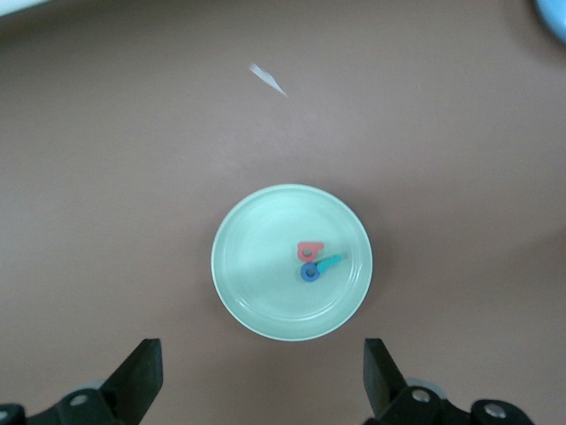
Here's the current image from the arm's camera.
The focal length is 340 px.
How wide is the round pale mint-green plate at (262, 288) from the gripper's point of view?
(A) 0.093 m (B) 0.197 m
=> (B) 0.197 m
